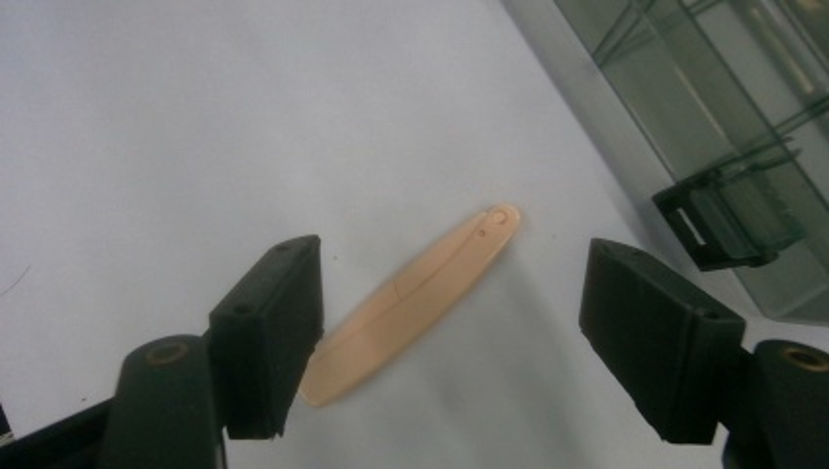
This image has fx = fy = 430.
Tell me how long the slim peach-coloured clip at pixel 413,299 is, end to end. Round it. Answer in a sentence.
The span of the slim peach-coloured clip at pixel 413,299 along its longest direction is 8cm.

How wide must the gripper open to fit around the slim peach-coloured clip at pixel 413,299? Round it. Answer in a sentence.
The width across the slim peach-coloured clip at pixel 413,299 works out to 2cm.

